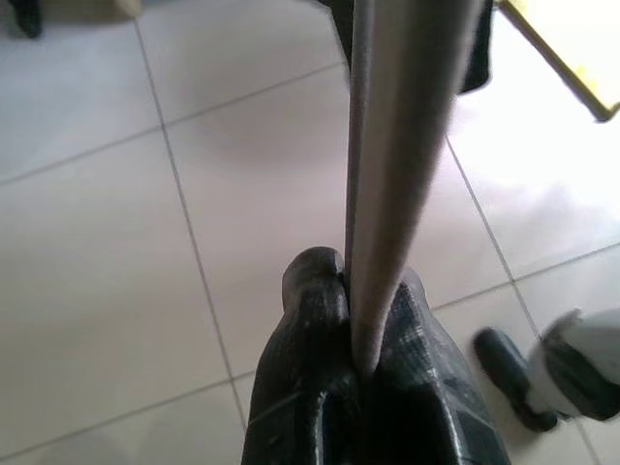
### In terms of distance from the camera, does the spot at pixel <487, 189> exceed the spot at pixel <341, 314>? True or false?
true

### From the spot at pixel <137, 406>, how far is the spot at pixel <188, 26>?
The distance is about 83.9 cm.

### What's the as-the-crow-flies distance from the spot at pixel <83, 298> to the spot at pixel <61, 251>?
Roughly 11.5 cm.

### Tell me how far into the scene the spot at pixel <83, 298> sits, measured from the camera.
82.9 cm.

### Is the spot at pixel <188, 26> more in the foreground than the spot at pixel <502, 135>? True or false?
false

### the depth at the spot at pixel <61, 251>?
Roughly 84.4 cm from the viewpoint.

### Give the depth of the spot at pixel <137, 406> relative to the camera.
The depth is 79.5 cm.

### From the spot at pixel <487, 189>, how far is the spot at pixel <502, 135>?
Looks like 11.9 cm.

